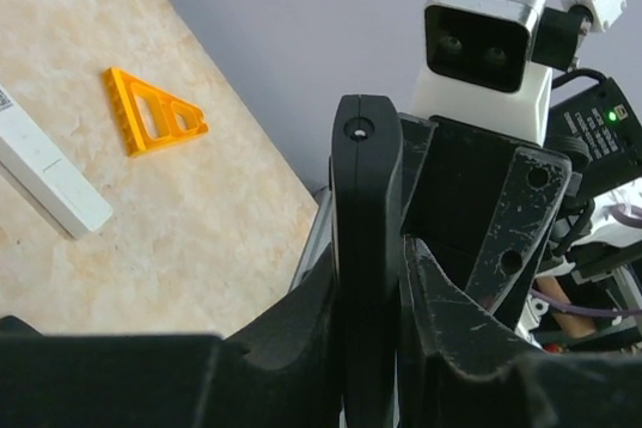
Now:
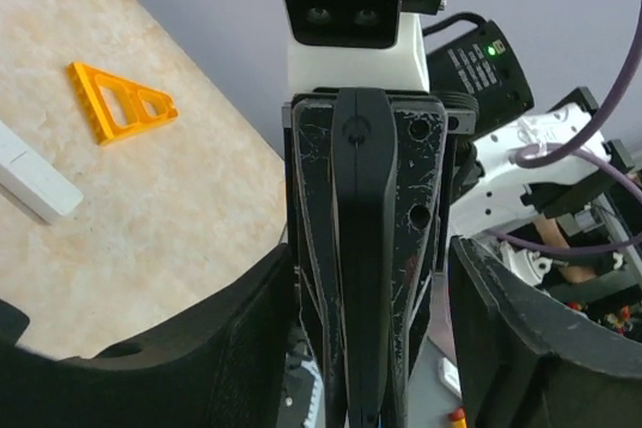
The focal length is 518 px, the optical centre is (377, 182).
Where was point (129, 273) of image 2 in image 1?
[151, 296]
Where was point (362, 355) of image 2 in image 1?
moved
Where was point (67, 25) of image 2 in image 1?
[106, 28]
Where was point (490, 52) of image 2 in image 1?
[611, 117]
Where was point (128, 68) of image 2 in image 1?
[161, 78]
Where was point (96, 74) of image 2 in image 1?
[132, 82]
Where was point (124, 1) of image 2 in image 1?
[162, 8]
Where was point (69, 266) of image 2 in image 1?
[92, 286]
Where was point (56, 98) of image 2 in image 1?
[91, 104]
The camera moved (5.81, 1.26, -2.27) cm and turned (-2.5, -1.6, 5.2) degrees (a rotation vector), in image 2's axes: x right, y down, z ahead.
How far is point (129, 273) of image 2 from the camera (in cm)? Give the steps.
Match in image 1: (151, 296)
Lens distortion: small
Without the rotation = (151, 296) rotated by (2.5, 1.6, -5.2) degrees = (180, 290)
Parallax in x = 180 - 129 = 51 px
Pixels from centre = 180 - 377 = -197 px
Depth = (focal length * move right - pixels from centre * move ahead) / parallax = (518 * 5.81 - (-197) * (-2.27)) / 51 = (3009.58 - 447.19) / 51 = 2562.39 / 51 = 50.2 cm
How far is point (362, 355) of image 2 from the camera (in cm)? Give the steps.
Match in image 1: it moved, so can't triangulate
Depth by eye ≈ 15.5 cm
